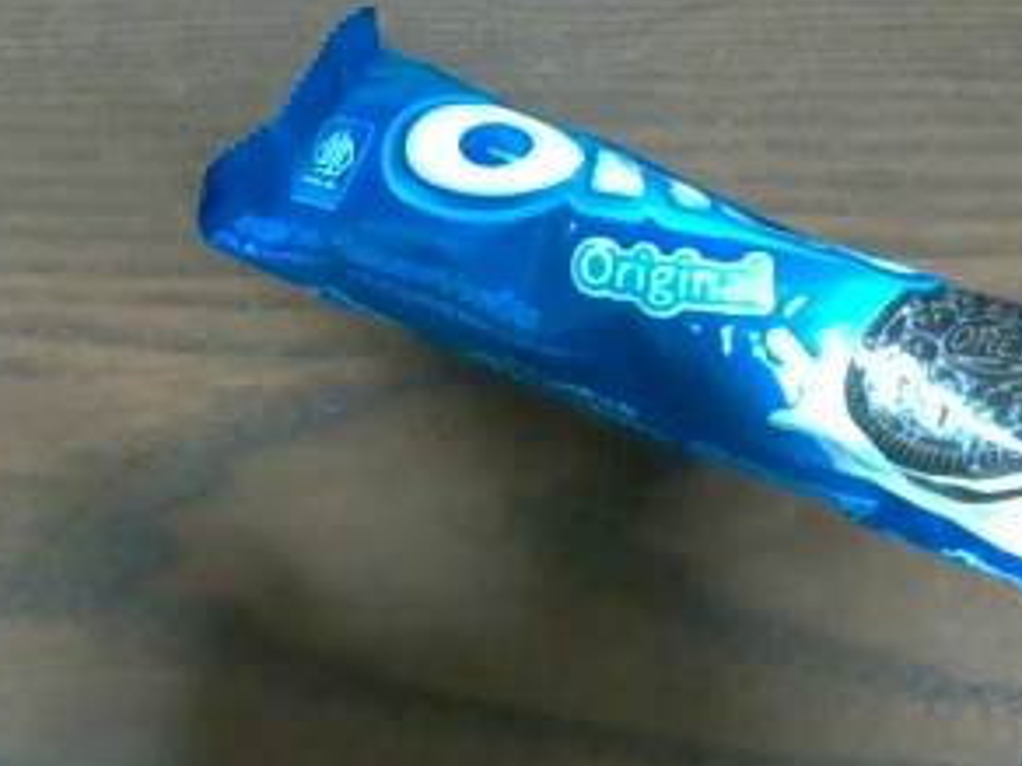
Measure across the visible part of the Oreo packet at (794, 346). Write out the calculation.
True span ~ 3.7 cm
Edges: (744, 465), (836, 249)
Apparent span = sqrt((836 - 744)**2 + (465 - 249)**2) = 235 px
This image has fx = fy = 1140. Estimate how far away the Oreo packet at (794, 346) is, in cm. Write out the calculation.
Distance = focal length * true span / apparent span = 1140 * 3.7 / 235 = 17.9 cm
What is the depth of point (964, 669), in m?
0.19
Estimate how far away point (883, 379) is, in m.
0.17
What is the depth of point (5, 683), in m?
0.20
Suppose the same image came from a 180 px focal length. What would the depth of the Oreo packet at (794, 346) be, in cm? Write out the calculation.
Distance = focal length * true span / apparent span = 180 * 3.7 / 235 = 2.8 cm
